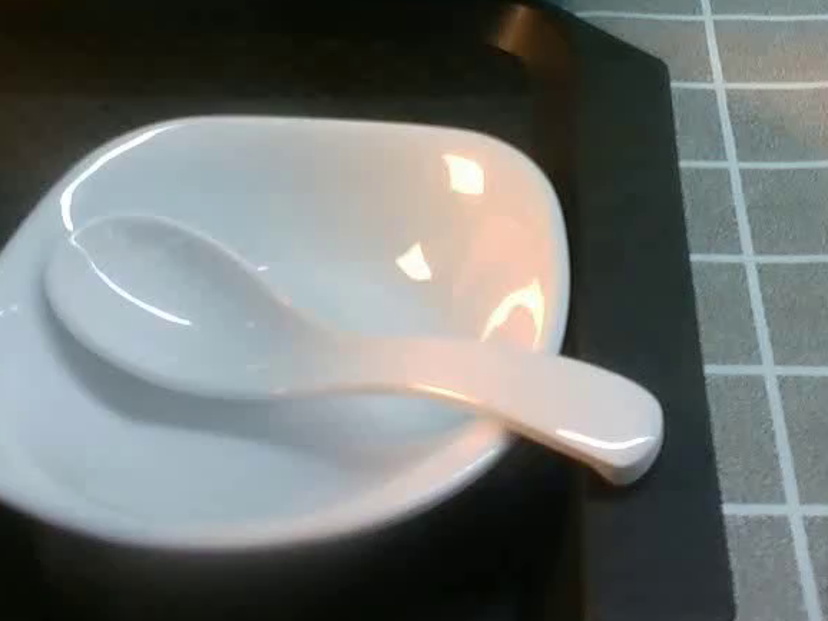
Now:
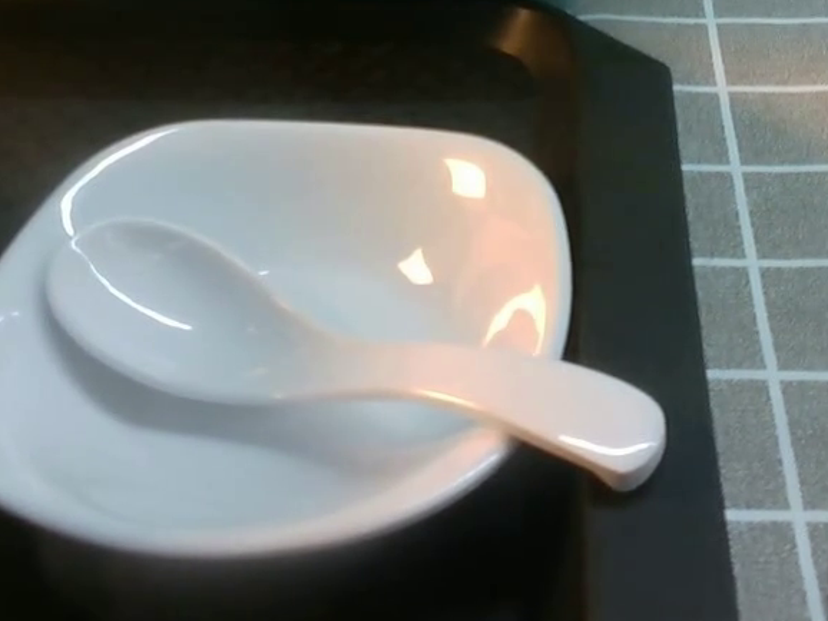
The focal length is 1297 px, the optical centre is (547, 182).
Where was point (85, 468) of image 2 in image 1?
[84, 463]
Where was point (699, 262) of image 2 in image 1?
[697, 258]
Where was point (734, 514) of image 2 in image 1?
[730, 508]
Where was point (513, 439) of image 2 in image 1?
[511, 434]
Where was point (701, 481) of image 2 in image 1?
[698, 475]
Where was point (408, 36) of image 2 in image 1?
[406, 33]
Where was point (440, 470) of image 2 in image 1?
[438, 464]
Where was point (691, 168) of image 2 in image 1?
[688, 165]
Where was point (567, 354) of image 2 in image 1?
[566, 349]
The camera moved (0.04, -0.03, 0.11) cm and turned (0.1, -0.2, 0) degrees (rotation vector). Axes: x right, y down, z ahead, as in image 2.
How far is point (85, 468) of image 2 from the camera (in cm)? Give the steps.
In image 1: (84, 463)
Lens distortion: small
Without the rotation = (84, 463) rotated by (-0.1, 0.2, 0) degrees = (89, 465)
Disparity in x = 89 − 85 = 4 px, too small to triangulate
Estimated depth ≈ 25.7 cm
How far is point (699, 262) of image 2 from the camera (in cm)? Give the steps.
In image 1: (697, 258)
Lens distortion: small
Without the rotation = (697, 258) rotated by (-0.1, 0.2, 0) degrees = (702, 260)
Disparity in x = 702 − 699 = 3 px, too small to triangulate
Estimated depth ≈ 32.7 cm
